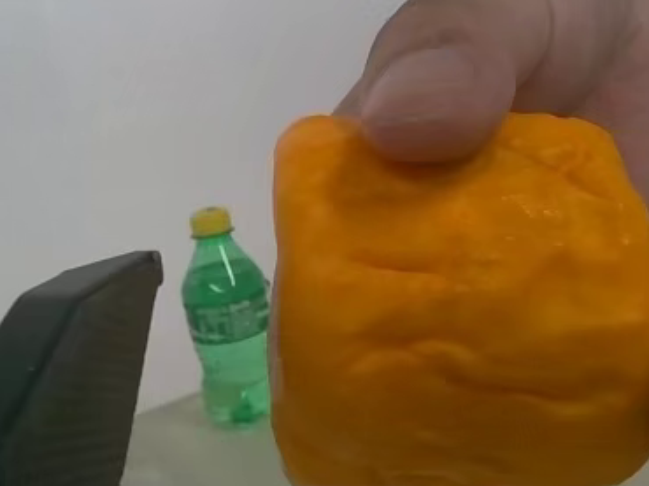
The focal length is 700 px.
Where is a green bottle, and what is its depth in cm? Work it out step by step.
Position in the image: (225, 304)
Edges: (226, 209), (226, 425)
Size in the image = 425 − 209 = 216 px
Real size ≈ 16.5 cm
Depth = focal length × real size / size in the image = 700 × 16.5 / 216 = 53.5 cm
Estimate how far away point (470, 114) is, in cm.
9.1
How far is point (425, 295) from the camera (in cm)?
8.4
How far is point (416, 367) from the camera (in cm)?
8.4
